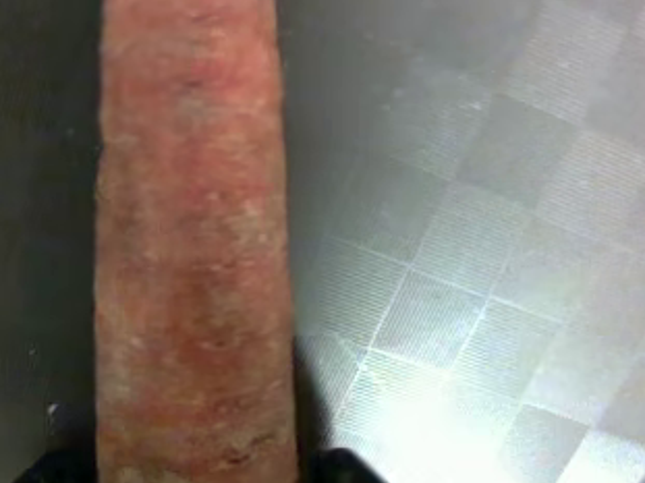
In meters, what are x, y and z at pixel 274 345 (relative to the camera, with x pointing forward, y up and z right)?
(0.075, -0.011, -0.005)

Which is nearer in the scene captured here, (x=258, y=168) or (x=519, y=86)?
(x=258, y=168)

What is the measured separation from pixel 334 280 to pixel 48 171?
40mm

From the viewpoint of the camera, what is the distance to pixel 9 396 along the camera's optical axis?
0.086 metres

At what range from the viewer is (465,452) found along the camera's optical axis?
10.6cm

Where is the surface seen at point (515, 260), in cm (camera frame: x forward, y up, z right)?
(9.8, -0.3, 2.5)

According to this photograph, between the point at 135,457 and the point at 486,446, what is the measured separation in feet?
0.187

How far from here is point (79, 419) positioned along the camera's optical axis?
0.090 meters

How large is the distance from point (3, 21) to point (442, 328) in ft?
0.230

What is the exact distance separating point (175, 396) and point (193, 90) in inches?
1.25

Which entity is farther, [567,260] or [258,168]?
[567,260]

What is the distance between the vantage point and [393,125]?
3.49 inches

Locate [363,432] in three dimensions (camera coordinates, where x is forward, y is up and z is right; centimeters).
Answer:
(10.1, -2.8, 0.6)

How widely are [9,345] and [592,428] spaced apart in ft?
0.283

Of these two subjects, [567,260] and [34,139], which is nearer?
[34,139]

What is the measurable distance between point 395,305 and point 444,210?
0.047 feet

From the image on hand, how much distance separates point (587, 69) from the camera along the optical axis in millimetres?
93

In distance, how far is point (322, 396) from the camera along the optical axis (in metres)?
0.097

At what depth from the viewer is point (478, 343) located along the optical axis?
0.331 ft

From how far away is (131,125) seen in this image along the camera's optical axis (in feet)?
0.220

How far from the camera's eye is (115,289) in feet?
0.231
